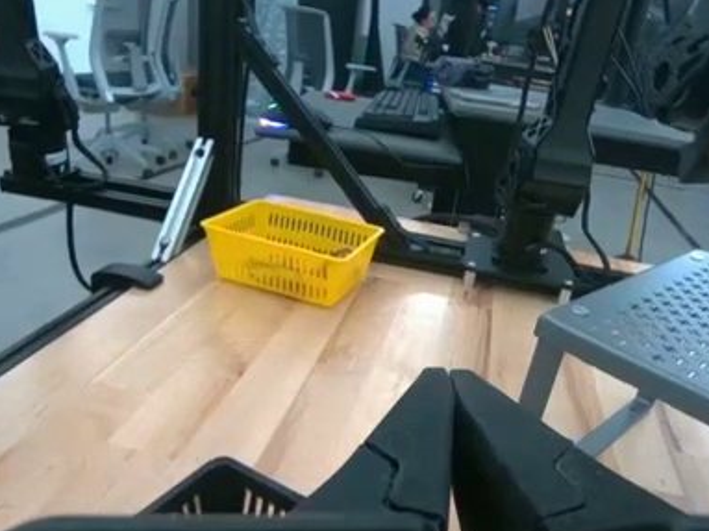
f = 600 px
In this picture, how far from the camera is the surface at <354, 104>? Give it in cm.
about 134.2 centimetres
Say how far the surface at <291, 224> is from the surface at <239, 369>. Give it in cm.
about 24.6 centimetres
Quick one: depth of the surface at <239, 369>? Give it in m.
about 0.467 metres
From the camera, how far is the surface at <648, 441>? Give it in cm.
about 42.9 centimetres
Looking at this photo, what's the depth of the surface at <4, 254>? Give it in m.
about 2.410 metres
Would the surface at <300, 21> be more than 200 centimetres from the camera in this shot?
yep
